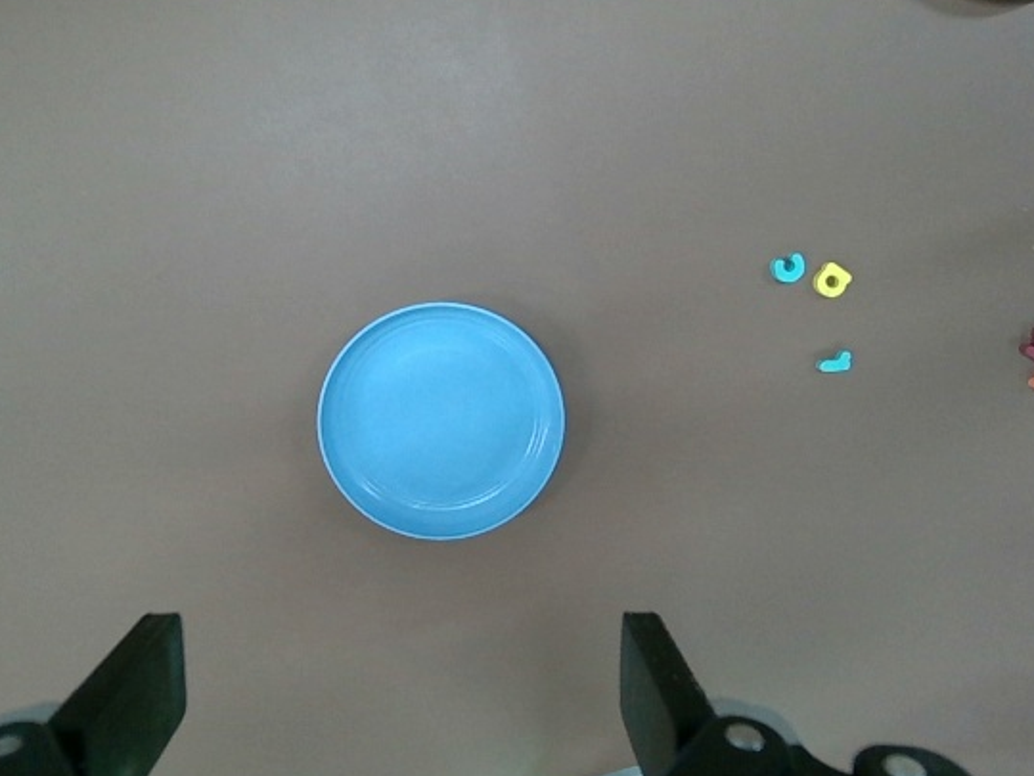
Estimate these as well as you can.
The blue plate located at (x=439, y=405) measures 20 cm across.
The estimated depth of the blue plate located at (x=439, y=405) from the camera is 61 cm.
